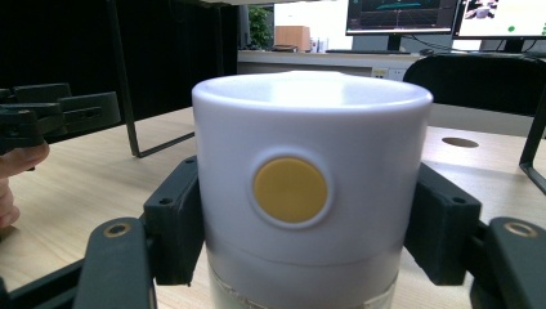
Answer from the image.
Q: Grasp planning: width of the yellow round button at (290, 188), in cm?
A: 1.6 centimetres
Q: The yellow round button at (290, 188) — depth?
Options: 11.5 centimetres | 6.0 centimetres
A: 6.0 centimetres
